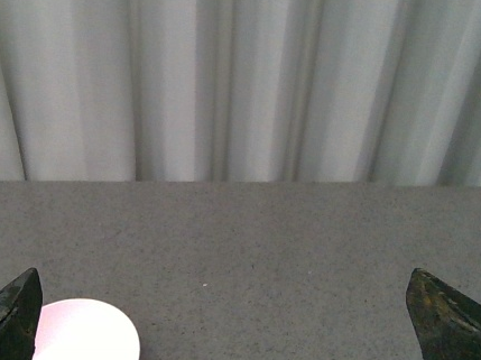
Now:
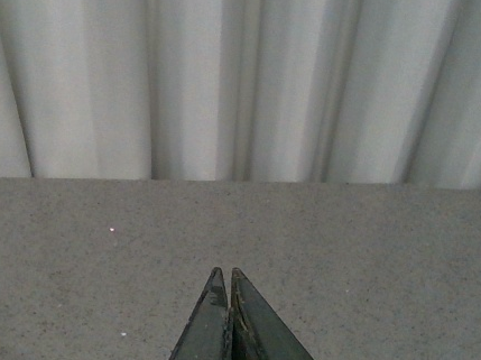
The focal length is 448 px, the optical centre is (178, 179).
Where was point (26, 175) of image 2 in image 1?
[19, 178]
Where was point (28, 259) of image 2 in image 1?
[23, 250]
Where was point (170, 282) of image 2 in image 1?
[152, 267]
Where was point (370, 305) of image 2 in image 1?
[329, 283]
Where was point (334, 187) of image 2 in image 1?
[302, 186]
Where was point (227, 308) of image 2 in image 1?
on the gripper
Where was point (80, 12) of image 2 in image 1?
[69, 29]
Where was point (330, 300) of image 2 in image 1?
[294, 279]
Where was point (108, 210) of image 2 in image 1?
[95, 207]
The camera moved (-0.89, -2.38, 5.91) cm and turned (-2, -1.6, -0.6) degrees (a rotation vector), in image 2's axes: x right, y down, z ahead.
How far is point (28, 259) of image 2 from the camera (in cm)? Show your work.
In image 1: (23, 250)
Lens distortion: small
Corrected for the turn = (23, 250) rotated by (2, 1.6, 0.6) degrees = (37, 232)
Parallax in y = 232 - 259 = -27 px
Pixels from centre = 232 - 179 = 53 px
Depth = (focal length × move down - pixels from centre × move ahead) / parallax = (448 × (-2.38) - 53 × 5.91) / (-27) = (-1066.24 - 313.23) / (-27) = -1379.47 / (-27) = 51.1 cm
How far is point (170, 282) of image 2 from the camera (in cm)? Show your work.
In image 1: (152, 267)
Lens distortion: small
Corrected for the turn = (152, 267) rotated by (2, 1.6, 0.6) degrees = (164, 251)
Parallax in y = 251 - 282 = -31 px
Pixels from centre = 251 - 179 = 72 px
Depth = (focal length × move down - pixels from centre × move ahead) / parallax = (448 × (-2.38) - 72 × 5.91) / (-31) = (-1066.24 - 425.52) / (-31) = -1491.76 / (-31) = 48.1 cm
